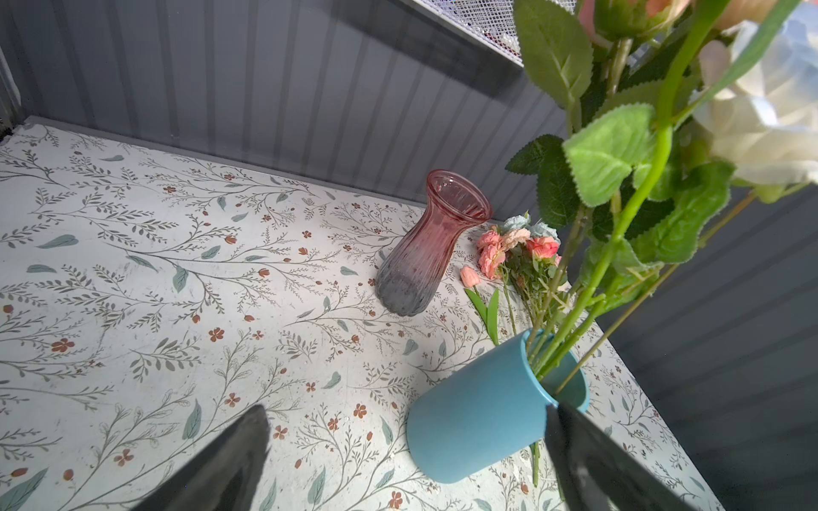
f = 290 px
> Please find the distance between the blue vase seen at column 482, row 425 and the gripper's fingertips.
Close to 20.6 cm.
